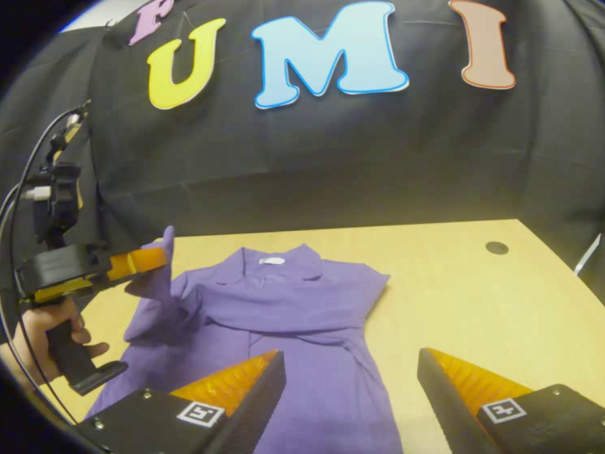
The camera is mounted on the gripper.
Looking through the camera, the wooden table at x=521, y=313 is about 267 mm away.
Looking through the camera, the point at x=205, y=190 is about 699 mm away.
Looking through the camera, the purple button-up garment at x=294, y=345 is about 319 mm away.
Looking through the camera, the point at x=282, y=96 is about 532 mm away.
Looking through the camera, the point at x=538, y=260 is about 353 mm away.
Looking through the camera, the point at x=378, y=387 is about 231 mm away.
